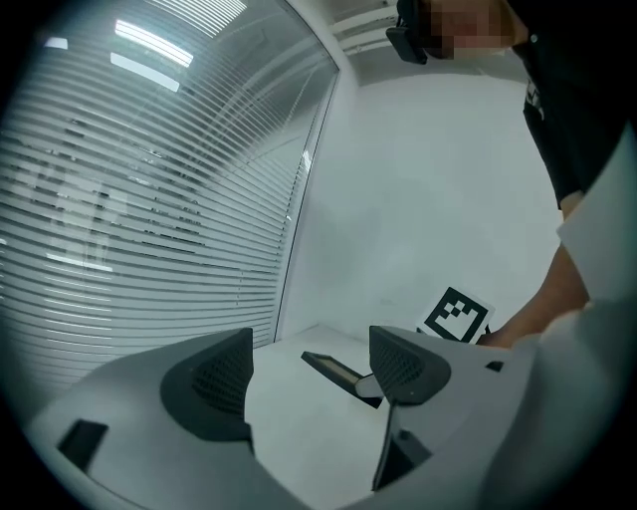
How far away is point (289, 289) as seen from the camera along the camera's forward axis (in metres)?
0.547

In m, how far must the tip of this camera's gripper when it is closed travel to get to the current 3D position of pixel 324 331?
0.647

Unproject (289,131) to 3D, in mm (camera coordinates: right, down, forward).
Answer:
(-108, -461, 461)

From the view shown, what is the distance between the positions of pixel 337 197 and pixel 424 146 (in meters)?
0.549

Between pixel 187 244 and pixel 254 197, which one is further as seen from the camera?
pixel 254 197

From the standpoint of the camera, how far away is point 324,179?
64.9cm

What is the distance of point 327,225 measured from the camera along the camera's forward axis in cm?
75.8

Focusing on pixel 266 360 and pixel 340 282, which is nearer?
pixel 266 360

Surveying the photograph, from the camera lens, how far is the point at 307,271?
647 mm

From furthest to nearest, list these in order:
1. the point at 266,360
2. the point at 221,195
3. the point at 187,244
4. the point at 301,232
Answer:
the point at 301,232
the point at 266,360
the point at 221,195
the point at 187,244

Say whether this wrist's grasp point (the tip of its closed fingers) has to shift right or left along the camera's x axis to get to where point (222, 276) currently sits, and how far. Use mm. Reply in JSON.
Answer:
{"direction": "left", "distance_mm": 264}

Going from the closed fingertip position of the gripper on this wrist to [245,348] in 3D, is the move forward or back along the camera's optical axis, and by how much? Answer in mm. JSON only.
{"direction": "back", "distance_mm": 37}

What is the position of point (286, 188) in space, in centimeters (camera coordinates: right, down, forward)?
(-11.4, -23.9, 50.3)

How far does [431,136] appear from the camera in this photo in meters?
0.564

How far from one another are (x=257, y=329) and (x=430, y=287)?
67.6 centimetres

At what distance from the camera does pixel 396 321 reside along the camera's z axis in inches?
22.26

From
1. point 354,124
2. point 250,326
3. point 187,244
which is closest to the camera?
point 187,244

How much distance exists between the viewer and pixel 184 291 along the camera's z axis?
0.913ft

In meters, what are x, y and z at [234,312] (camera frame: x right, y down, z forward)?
(-0.246, 0.167, 0.392)

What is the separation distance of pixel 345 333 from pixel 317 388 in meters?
0.386

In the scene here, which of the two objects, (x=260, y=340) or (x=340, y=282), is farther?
(x=340, y=282)

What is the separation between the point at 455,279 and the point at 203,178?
88.3 cm

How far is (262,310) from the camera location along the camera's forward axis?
1.568 ft

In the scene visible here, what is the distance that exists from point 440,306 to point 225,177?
492 mm

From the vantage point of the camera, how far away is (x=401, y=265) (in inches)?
23.28

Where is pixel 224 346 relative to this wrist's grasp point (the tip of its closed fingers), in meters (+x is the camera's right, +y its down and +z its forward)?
(-0.051, -0.012, -0.053)

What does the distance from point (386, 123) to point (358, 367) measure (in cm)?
125.8
